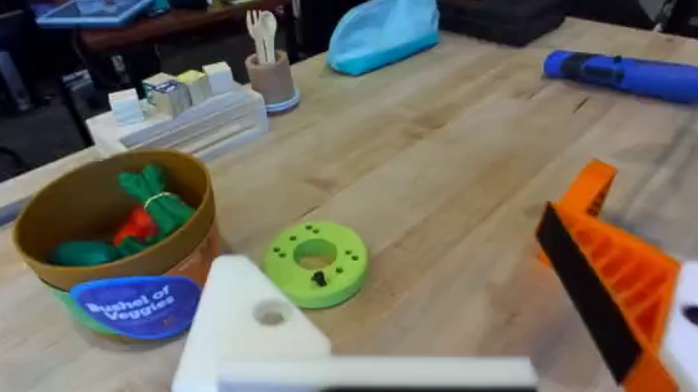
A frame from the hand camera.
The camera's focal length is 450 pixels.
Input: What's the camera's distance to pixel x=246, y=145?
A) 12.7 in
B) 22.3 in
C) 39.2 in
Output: B) 22.3 in
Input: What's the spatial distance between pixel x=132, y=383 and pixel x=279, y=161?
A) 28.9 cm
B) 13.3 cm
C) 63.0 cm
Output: A) 28.9 cm
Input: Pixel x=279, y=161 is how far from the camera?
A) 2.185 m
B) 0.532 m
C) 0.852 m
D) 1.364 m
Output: B) 0.532 m
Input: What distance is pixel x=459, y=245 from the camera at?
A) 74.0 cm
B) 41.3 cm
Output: B) 41.3 cm
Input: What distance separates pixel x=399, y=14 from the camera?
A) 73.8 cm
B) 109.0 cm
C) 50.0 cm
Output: A) 73.8 cm
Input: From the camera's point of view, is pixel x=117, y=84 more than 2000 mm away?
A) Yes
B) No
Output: A) Yes
